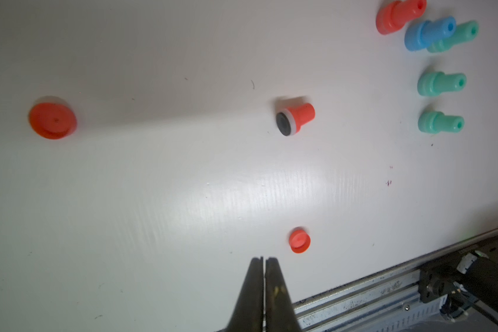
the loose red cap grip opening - 2.6 cm
